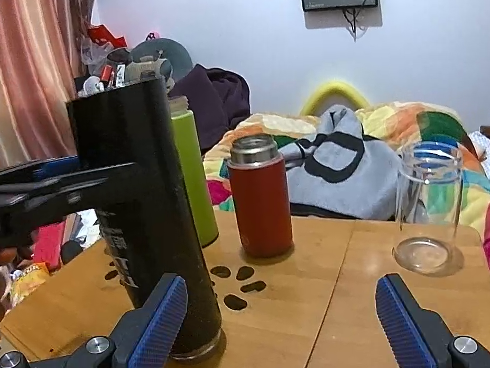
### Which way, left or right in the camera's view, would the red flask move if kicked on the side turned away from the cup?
Left.

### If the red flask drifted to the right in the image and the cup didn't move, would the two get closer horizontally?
No.

